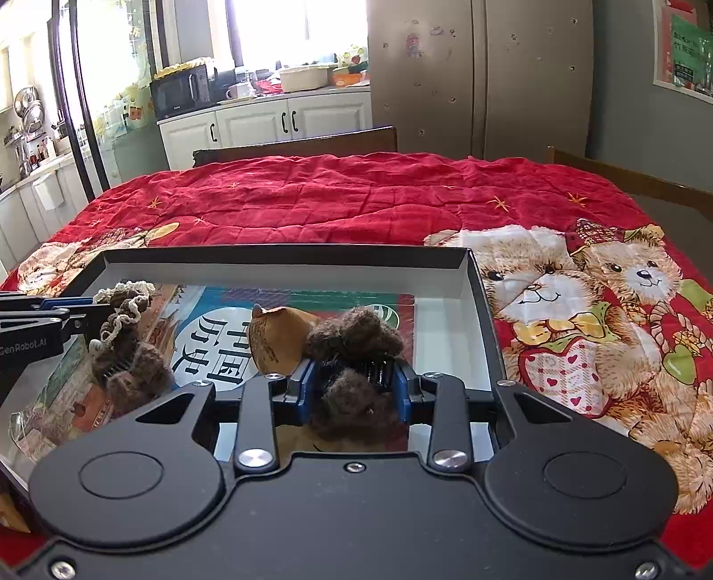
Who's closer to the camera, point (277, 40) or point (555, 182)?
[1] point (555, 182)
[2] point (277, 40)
[1]
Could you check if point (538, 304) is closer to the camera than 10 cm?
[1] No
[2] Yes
[1]
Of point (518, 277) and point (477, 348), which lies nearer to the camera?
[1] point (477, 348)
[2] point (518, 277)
[1]
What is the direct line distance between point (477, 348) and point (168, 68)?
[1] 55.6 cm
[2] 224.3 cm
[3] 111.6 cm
[2]
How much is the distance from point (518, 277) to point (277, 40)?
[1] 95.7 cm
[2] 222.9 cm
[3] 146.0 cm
[2]
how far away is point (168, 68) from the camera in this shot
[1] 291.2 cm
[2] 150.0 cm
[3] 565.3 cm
[2]
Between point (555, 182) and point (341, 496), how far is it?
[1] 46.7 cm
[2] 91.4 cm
[1]
